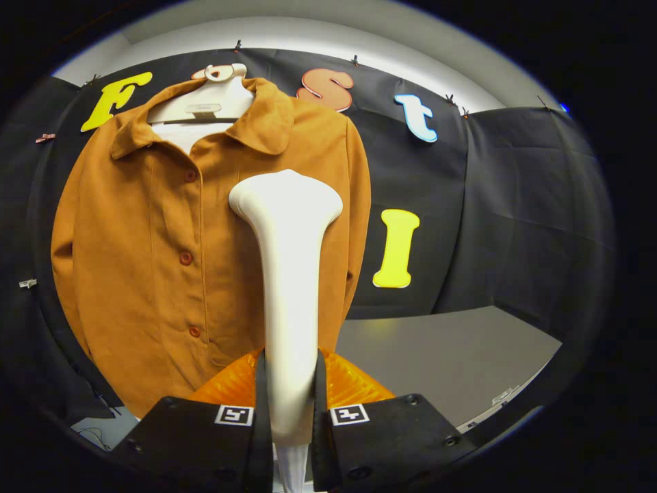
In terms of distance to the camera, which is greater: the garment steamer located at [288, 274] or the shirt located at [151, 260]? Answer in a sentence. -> The shirt is the farther one.
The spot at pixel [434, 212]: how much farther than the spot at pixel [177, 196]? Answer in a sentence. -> The spot at pixel [434, 212] is 604 mm farther back.
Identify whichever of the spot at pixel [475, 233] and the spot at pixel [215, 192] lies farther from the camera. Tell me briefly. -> The spot at pixel [475, 233].
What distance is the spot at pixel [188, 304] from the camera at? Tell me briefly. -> Roughly 190 mm from the viewpoint.
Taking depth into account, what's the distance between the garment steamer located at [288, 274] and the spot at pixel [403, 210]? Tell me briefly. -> roughly 703 mm
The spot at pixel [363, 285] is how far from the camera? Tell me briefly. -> Roughly 740 mm from the viewpoint.
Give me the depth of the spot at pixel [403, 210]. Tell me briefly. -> Roughly 743 mm from the viewpoint.
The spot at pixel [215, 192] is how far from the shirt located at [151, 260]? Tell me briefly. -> roughly 108 mm
